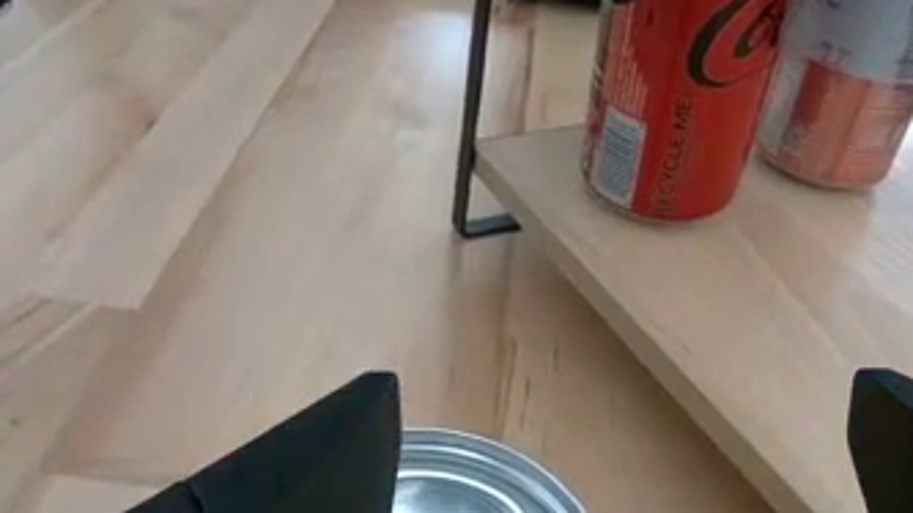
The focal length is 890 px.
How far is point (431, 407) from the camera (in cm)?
31.8
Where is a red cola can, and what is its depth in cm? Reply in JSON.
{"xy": [695, 37], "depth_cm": 30.8}
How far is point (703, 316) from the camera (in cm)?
31.3
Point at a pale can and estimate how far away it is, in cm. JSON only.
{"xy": [867, 34], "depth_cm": 36.0}
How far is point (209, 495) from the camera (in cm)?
7.2
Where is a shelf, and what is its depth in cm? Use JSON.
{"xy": [834, 303], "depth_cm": 33.3}
